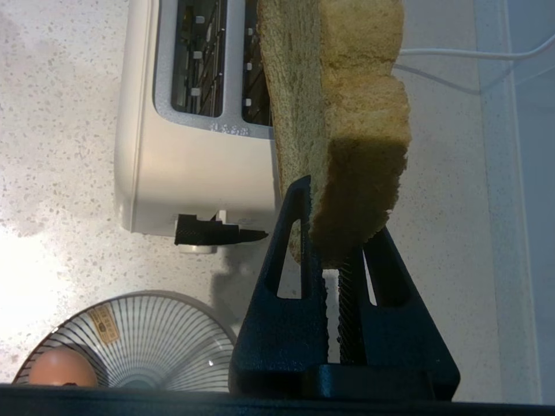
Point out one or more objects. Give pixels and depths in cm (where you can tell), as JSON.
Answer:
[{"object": "toaster", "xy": [190, 144], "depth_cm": 19.7}, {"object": "bread", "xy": [340, 115]}]

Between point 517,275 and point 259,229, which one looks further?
point 517,275

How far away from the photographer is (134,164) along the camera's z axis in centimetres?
19.4

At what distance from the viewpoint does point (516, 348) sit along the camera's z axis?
455 mm

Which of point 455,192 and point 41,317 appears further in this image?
point 455,192

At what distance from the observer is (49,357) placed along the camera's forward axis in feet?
0.890

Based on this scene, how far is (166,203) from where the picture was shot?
0.664 ft

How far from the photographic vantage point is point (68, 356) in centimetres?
27.6

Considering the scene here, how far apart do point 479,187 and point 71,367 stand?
51.1 cm

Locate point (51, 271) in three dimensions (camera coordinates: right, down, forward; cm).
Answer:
(-18.0, 5.1, 30.2)

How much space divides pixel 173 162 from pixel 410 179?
36.1cm

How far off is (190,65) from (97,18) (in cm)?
21.2

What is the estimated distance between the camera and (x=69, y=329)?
0.289 meters

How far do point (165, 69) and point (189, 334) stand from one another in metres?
0.208

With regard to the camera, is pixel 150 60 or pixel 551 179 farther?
pixel 551 179

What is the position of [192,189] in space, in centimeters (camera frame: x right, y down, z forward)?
(-4.4, -1.0, 19.7)

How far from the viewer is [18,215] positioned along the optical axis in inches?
11.89

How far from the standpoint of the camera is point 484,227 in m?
0.497
